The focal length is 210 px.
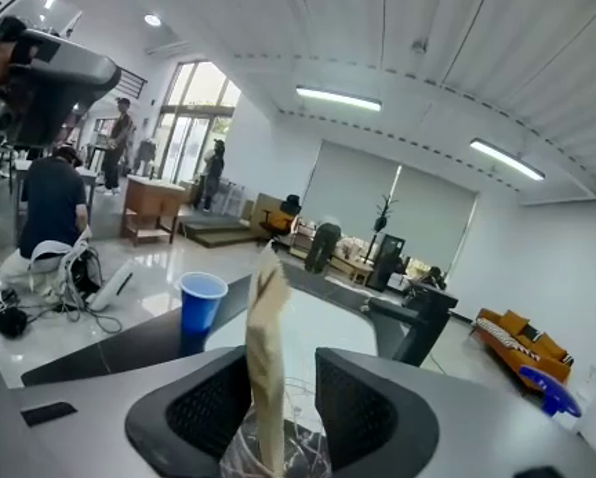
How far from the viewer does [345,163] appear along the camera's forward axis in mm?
4307

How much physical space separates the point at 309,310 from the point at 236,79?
12.224 ft

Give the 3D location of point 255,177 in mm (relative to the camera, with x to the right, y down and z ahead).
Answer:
(-965, -1434, 4674)

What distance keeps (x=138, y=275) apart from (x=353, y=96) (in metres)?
3.210

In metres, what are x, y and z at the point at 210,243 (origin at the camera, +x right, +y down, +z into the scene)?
(-1.328, 0.070, 2.994)

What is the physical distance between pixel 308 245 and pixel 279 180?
5.195ft

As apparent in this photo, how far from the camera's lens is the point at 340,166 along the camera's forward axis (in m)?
4.336

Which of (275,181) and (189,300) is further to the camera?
(275,181)

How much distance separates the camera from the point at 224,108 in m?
4.827

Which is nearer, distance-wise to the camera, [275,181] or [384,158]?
[384,158]

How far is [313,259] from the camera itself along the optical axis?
3310mm

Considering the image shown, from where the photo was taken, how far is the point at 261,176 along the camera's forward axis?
4638 mm

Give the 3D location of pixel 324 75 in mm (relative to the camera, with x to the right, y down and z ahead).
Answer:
(378, -2117, 2315)

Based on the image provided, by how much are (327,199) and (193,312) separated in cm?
436.9

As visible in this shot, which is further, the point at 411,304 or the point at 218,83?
the point at 218,83

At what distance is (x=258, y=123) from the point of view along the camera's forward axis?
4.540 metres

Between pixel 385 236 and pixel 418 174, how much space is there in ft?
5.215

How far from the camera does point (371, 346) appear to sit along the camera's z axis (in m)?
0.473

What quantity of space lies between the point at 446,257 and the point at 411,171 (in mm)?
1926

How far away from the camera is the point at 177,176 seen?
5425 millimetres

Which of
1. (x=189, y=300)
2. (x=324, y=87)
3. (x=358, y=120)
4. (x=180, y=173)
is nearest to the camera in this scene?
(x=189, y=300)

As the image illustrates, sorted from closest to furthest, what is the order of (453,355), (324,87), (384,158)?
(453,355) < (324,87) < (384,158)

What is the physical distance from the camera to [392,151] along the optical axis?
12.885 ft
